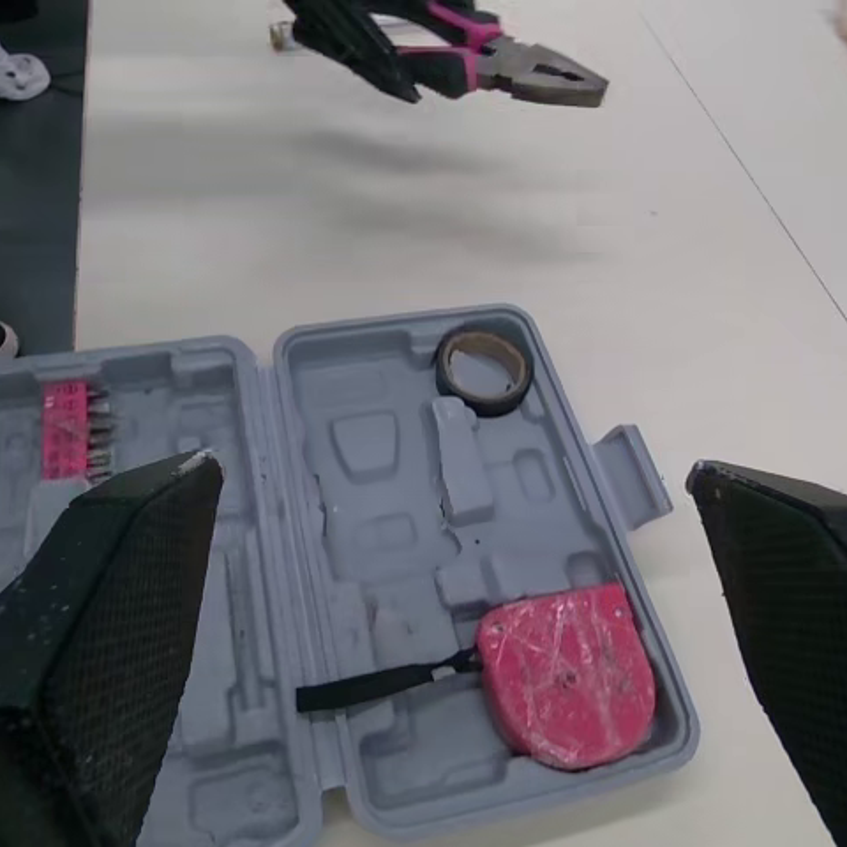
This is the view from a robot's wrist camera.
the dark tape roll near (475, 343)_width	44mm
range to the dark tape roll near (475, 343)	317mm
